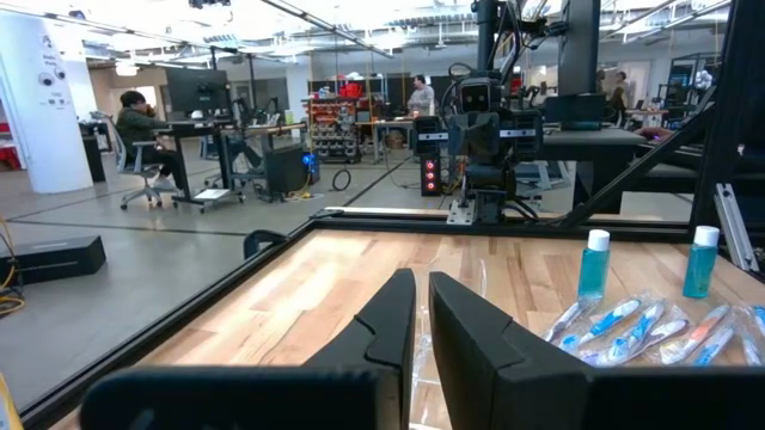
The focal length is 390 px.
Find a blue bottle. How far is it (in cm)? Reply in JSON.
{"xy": [702, 256], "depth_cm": 44.5}
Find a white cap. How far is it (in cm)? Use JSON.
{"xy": [599, 239], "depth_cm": 42.9}
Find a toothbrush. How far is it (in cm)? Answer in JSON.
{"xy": [678, 348], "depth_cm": 36.2}
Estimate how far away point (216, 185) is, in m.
4.03
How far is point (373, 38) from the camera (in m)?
4.49
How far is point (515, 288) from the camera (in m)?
0.49
